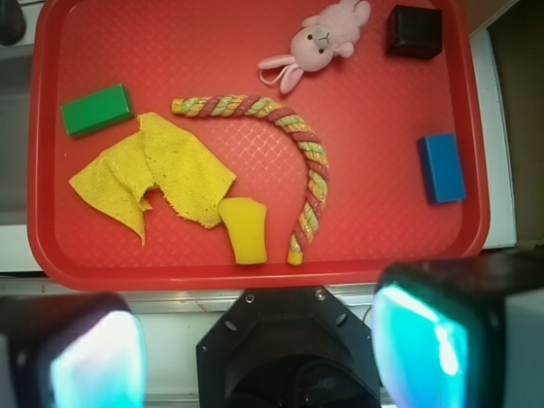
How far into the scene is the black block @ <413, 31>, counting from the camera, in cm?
27.8 centimetres
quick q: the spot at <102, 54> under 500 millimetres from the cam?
yep
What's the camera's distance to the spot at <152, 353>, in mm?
272 millimetres
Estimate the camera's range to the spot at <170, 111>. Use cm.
28.2 centimetres
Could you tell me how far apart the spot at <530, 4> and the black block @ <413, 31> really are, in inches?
4.3 inches
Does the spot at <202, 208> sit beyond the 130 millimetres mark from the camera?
yep
